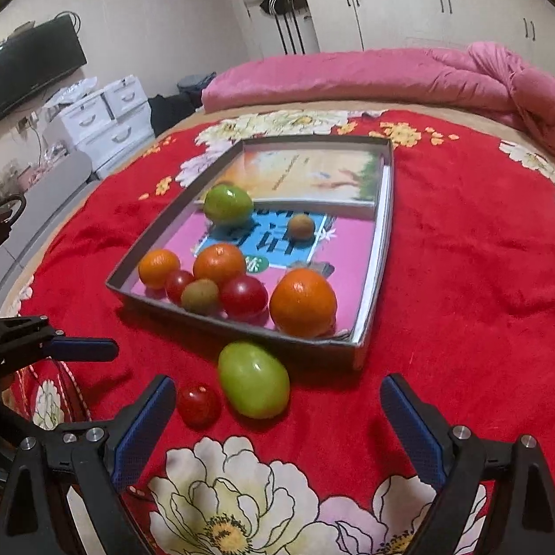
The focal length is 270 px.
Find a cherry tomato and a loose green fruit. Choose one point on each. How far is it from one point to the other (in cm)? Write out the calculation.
Cherry tomato: at (198, 404), depth ~ 15.3 cm
Loose green fruit: at (253, 379), depth ~ 14.2 cm
Offset across the image ~ 4.2 cm
Depth offset = 15.3 - 14.2 = 1.1 cm
Distance = sqrt(offset across the image**2 + depth offset**2) = sqrt(4.2**2 + 1.1**2) = 4.3 cm
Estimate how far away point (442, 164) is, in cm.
25.8
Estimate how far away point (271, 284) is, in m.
0.21
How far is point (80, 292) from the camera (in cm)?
26.3
